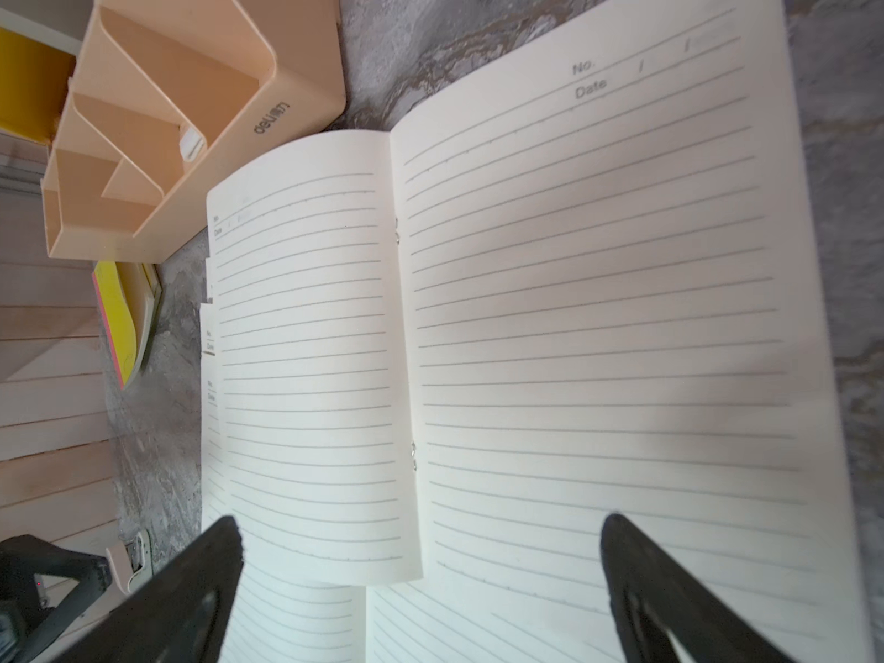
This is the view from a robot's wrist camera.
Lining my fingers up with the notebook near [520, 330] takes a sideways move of 3.8 centimeters to the right.
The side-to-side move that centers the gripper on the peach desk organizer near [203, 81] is 13.8 centimeters to the left.
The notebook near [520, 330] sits 15.2 centimeters from the camera.
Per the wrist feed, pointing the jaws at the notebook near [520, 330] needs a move up.
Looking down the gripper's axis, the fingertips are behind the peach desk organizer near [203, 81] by 20.5 centimeters.
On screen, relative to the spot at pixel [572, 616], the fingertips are higher.
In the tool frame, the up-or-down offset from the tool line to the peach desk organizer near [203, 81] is 11.2 centimeters up.
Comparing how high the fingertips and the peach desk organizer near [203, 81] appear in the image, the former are lower.
